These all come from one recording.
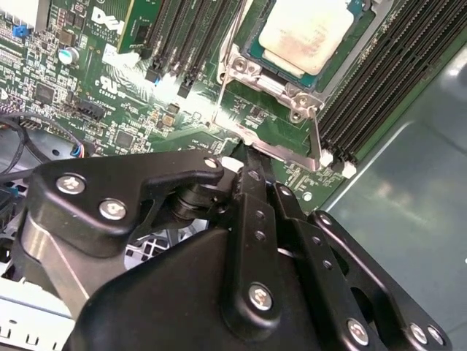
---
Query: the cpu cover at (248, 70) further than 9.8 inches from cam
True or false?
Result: false
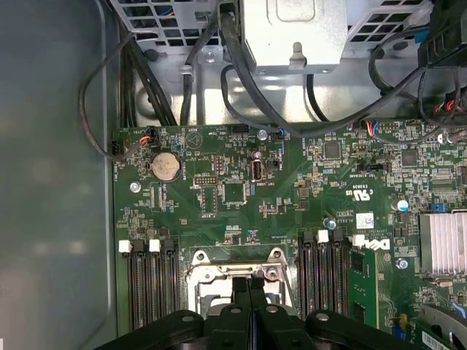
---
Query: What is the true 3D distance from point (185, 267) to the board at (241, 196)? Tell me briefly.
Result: Straight-line distance, point (185, 267) to the board at (241, 196): 2.6 inches.
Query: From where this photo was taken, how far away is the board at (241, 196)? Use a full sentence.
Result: Seen from the camera, the board at (241, 196) lies at a depth of 8.4 inches.
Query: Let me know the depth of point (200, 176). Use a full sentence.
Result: The distance from the camera to point (200, 176) comes out to 8.4 inches.
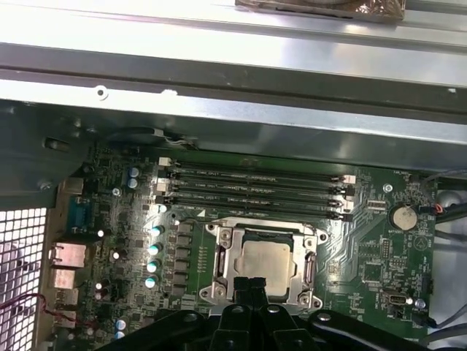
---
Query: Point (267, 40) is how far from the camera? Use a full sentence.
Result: The z-distance from the camera to point (267, 40) is 10.8 inches.
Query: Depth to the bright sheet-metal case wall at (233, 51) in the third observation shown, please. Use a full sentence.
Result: The distance from the camera to the bright sheet-metal case wall at (233, 51) in the third observation shown comes out to 10.7 inches.
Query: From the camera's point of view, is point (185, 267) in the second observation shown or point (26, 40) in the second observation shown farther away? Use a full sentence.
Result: Out of point (26, 40) in the second observation shown and point (185, 267) in the second observation shown, the one further from the camera is point (185, 267) in the second observation shown.
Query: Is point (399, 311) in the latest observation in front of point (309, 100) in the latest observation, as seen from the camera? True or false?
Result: false
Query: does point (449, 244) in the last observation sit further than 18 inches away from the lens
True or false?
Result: false
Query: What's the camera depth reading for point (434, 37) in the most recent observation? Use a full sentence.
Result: The distance from the camera to point (434, 37) in the most recent observation is 10.8 inches.
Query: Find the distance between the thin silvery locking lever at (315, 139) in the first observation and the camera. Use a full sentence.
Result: From the lens, the thin silvery locking lever at (315, 139) in the first observation is about 7.5 inches away.
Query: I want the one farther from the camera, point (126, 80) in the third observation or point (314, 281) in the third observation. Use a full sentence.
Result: Out of point (126, 80) in the third observation and point (314, 281) in the third observation, the one further from the camera is point (314, 281) in the third observation.
